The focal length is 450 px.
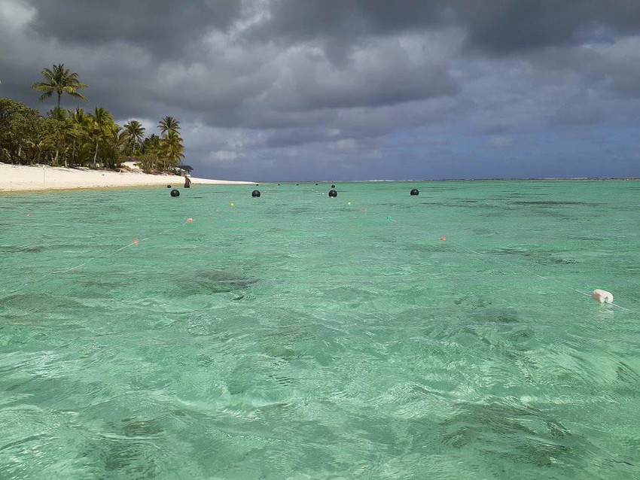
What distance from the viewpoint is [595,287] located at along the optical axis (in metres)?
7.85

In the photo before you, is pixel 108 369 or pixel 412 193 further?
pixel 412 193

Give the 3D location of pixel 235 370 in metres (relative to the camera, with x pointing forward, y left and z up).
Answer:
(4.46, 0.84, -1.29)

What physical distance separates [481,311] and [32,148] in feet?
235

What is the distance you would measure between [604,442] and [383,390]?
5.52 ft

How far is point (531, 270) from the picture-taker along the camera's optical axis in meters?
9.22

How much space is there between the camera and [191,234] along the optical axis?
49.1 ft

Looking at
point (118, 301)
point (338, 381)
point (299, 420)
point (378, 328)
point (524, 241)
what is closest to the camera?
point (299, 420)

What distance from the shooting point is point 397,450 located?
314cm

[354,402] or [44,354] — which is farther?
[44,354]

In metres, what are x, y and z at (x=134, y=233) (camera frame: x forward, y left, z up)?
(14.94, 6.14, 0.21)

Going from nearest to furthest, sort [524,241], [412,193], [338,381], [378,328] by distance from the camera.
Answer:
1. [338,381]
2. [378,328]
3. [524,241]
4. [412,193]

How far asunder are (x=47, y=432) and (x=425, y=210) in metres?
25.3

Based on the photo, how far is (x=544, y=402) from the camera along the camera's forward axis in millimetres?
3820

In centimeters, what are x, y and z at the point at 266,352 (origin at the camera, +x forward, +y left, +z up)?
(489, 58, -122)

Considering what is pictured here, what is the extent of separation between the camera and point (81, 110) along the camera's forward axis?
71.1m

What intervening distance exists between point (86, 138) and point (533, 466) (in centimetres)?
8042

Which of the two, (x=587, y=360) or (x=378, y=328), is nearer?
(x=587, y=360)

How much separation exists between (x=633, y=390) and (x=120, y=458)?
425 cm

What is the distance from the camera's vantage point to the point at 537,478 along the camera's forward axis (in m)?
2.80

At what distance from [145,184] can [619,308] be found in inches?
2588

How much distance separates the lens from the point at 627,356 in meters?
4.77

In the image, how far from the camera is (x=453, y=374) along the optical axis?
4.36m
